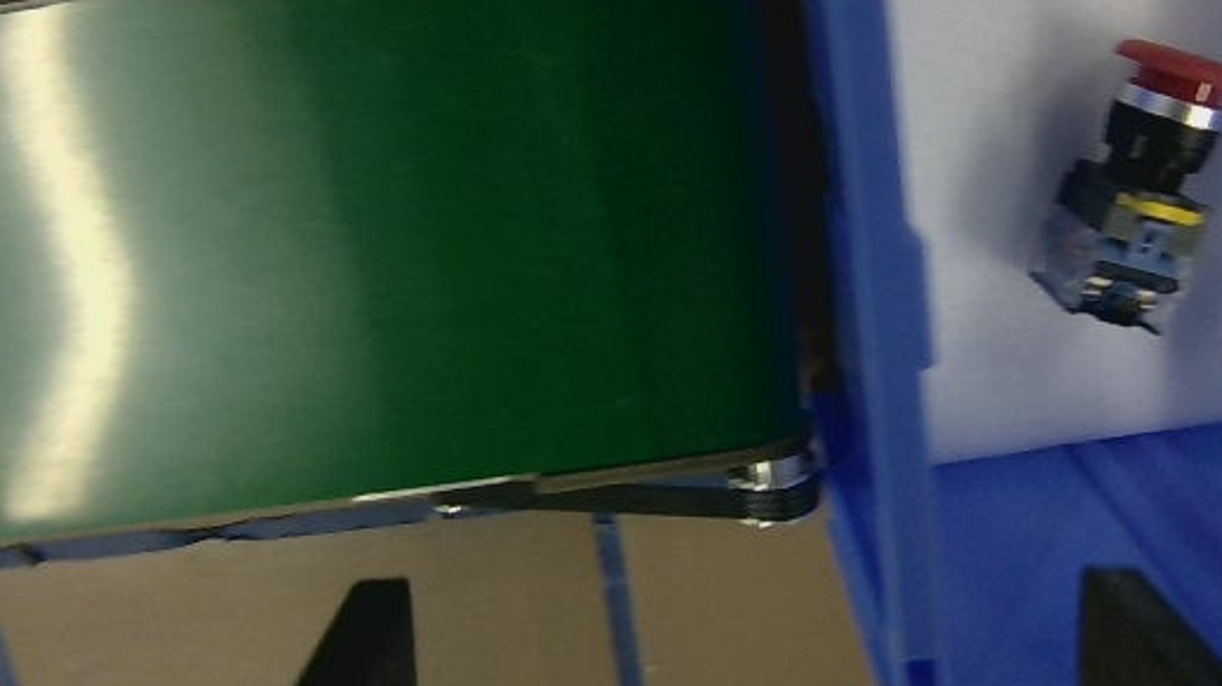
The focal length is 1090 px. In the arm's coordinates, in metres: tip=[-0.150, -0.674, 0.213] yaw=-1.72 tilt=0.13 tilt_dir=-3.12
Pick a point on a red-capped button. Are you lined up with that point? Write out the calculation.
Red-capped button: at (1194, 78)
Where the gripper would land: (690, 293)
Error right in the picture ~ 0.137 m
Error up in the picture ~ 0.054 m
Picture right, in the arm's axes = (cos(yaw), sin(yaw)) = (cos(-1.72), sin(-1.72)) = (-0.149, -0.989)
Picture up, in the arm's axes = (-sin(yaw), cos(yaw)) = (0.989, -0.149)
Move = error right * picture right + error up * picture up = 0.137 * (-0.149, -0.989) + 0.054 * (0.989, -0.149) = (0.033, -0.144) m
New position = tip + move = (-0.150, -0.674) + (0.033, -0.144) = (-0.117, -0.818) m
Distance to move = sqrt(0.033**2 + (-0.144)**2) = 0.148 m
Lined up (within 0.02 m)? 0.148 >= 0.02, so no
